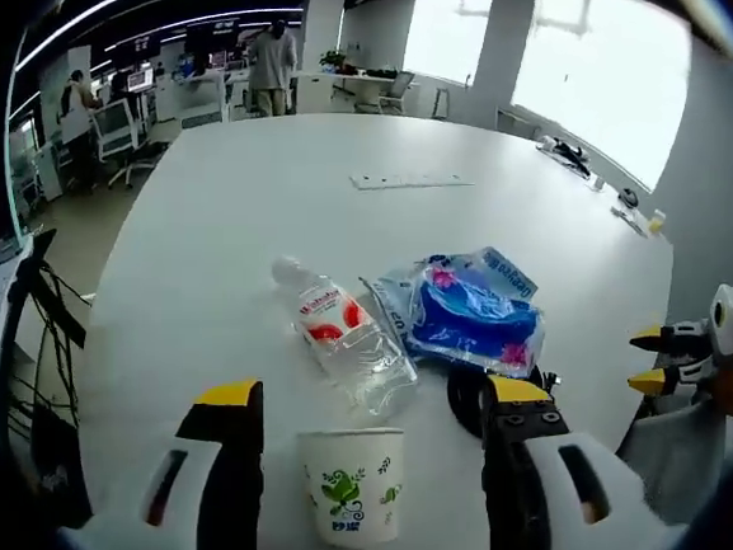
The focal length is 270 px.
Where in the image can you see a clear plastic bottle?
[343, 333]

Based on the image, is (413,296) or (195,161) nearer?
(413,296)

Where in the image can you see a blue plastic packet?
[469,311]

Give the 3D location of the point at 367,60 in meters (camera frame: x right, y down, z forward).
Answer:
(-0.004, -4.481, 4.293)

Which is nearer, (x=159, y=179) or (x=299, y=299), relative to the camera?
(x=299, y=299)

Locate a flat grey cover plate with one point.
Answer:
(410, 181)

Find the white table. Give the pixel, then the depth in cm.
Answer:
[339, 203], 42.5 cm

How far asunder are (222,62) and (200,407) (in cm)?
326.7

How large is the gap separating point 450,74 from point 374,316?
3990 millimetres

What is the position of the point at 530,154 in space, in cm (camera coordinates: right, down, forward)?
(77.5, -56.5, 100.1)

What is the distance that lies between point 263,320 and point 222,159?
45.9cm

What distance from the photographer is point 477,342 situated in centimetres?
23.9

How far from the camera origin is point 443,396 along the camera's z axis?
0.226 m

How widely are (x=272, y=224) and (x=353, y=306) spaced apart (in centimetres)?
21.7

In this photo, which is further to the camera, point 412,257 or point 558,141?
point 558,141

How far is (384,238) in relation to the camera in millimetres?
377

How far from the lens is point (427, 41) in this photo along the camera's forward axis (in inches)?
114.83

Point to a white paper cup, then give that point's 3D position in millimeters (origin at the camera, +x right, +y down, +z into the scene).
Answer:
(352, 485), at (-9, 122, 119)

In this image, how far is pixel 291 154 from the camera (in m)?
0.553

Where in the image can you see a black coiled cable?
[469,394]

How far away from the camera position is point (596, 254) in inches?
18.15

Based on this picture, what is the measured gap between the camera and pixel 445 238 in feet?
1.304

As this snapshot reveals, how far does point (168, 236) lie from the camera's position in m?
0.319
